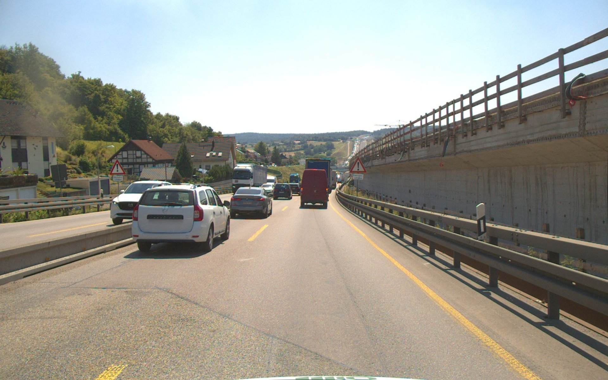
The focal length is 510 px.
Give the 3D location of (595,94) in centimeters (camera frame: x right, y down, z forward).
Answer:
(669, -207, 1194)

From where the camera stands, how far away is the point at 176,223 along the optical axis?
35.4 feet

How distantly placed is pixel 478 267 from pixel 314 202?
26.6 metres

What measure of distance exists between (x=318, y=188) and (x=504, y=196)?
17355 mm

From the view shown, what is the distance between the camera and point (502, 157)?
1870 centimetres

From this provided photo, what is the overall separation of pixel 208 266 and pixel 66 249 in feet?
8.89

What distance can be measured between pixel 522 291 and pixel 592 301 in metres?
3.69

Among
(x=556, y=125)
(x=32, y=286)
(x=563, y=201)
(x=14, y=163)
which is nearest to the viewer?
(x=32, y=286)

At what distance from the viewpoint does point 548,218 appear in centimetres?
1637

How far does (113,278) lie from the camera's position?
8.31 m

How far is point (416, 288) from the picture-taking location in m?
7.75

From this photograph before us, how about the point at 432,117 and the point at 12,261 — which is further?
the point at 432,117

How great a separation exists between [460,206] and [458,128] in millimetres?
4725

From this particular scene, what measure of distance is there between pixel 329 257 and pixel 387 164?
31284 mm

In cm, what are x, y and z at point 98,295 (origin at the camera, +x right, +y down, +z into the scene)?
(-291, 143, 705)

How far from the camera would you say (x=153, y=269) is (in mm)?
9390

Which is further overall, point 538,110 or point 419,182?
point 419,182

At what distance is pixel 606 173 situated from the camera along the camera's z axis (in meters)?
13.2

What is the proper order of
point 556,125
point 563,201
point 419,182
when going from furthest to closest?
1. point 419,182
2. point 563,201
3. point 556,125

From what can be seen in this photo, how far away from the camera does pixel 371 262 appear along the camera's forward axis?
10.6 metres

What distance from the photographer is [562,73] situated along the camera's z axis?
13.0 m

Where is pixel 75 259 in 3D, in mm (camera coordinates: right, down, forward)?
(-4600, 1367, 10063)

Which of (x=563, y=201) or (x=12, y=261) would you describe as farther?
(x=563, y=201)
